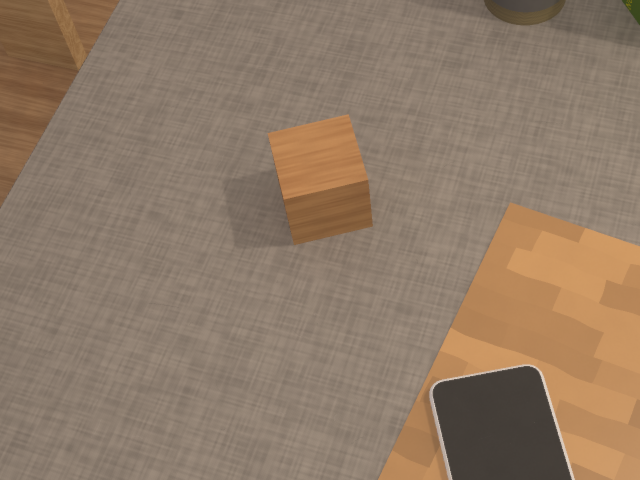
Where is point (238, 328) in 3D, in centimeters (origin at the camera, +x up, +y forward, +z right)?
(-6.1, 72.5, -5.6)

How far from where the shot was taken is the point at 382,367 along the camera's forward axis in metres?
0.699

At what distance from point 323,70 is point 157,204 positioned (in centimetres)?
17.5

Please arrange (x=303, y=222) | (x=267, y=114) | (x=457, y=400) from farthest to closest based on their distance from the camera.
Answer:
(x=267, y=114), (x=303, y=222), (x=457, y=400)

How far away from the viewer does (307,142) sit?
73.0cm

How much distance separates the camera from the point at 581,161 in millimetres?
771

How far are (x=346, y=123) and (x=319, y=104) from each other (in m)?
0.093

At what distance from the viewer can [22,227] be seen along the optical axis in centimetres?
78.8

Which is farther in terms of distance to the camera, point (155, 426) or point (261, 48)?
point (261, 48)

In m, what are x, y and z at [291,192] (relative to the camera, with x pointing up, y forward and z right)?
(0.032, 0.709, -0.019)

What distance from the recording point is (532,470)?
641 mm

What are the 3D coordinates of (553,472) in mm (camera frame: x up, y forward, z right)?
(-142, 639, 143)

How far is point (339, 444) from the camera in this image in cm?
67.3

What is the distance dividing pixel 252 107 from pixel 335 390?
25.3 cm

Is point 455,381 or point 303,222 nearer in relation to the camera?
point 455,381

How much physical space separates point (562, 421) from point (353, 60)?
0.341 m

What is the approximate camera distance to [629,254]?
723 millimetres

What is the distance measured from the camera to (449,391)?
67.3cm

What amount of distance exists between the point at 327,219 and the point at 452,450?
0.610ft

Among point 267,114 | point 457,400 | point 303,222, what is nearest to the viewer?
point 457,400

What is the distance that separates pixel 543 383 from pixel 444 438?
0.243ft

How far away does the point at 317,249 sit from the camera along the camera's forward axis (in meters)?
0.753
